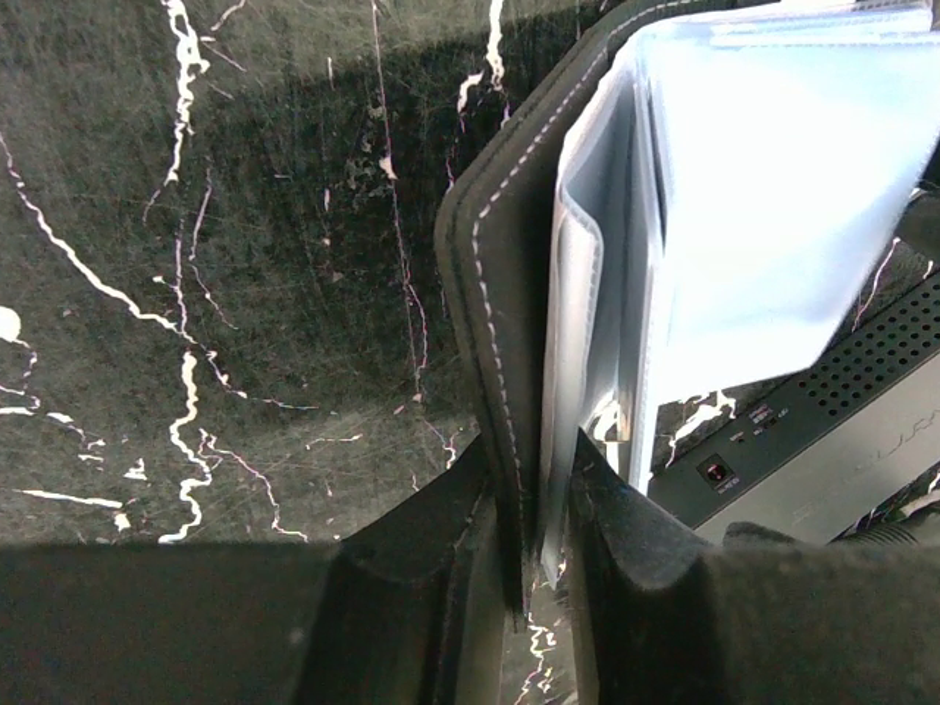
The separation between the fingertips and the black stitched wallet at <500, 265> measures 73 millimetres.
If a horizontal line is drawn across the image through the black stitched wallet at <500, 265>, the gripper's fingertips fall below it.
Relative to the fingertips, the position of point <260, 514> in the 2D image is lower.
